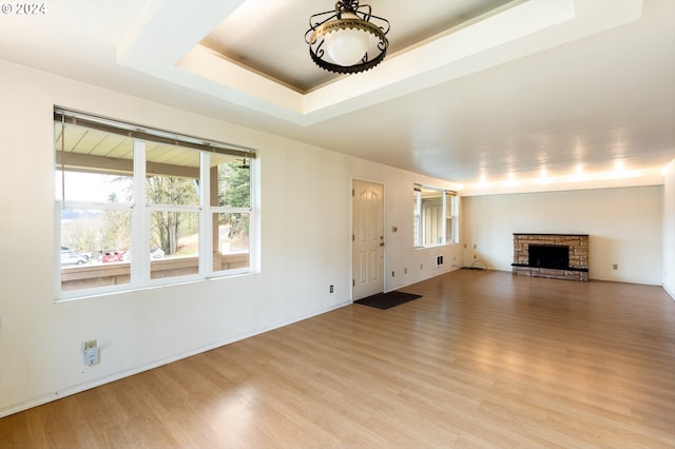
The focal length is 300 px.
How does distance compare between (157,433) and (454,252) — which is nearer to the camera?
(157,433)

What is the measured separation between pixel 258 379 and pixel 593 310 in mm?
4961

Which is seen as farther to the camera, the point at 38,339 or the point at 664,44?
the point at 38,339

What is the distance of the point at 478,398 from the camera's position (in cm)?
229

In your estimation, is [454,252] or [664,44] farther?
[454,252]

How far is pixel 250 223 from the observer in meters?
3.63

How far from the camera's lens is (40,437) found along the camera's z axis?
1.87m

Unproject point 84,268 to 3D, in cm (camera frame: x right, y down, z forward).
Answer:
(-211, 37, 250)

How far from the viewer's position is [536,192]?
7.52 metres

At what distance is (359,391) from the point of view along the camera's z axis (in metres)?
2.40

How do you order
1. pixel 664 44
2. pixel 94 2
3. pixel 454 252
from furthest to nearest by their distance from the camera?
pixel 454 252
pixel 664 44
pixel 94 2

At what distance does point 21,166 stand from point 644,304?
792cm

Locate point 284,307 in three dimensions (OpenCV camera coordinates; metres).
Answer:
(-0.69, 1.07, 3.89)

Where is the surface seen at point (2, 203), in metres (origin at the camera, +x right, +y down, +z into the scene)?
(-2.35, -0.14, 2.10)

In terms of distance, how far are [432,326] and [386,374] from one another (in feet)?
4.81

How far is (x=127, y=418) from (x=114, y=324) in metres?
0.83

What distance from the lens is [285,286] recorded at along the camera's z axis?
390 cm

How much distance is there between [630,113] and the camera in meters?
2.97

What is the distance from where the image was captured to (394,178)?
600 centimetres

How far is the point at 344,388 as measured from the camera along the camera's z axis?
8.01 feet

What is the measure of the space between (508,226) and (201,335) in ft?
25.9

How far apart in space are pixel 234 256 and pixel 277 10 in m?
2.53

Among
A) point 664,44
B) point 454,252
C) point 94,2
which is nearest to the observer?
point 94,2
